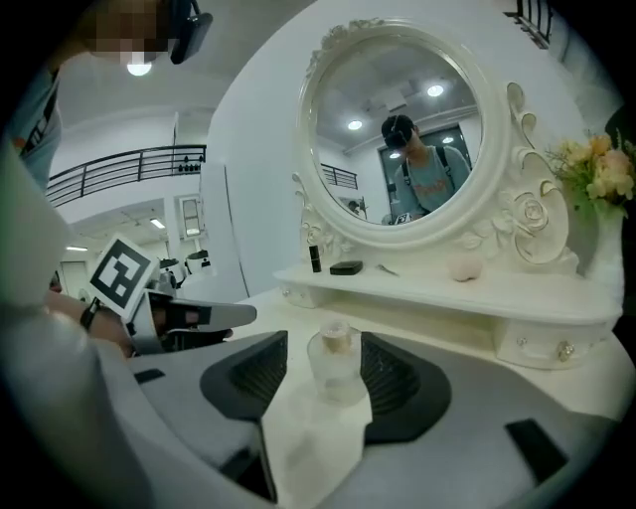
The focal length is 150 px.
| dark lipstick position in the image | (315, 257) |
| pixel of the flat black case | (347, 267) |
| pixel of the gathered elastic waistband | gathered elastic waistband not visible |
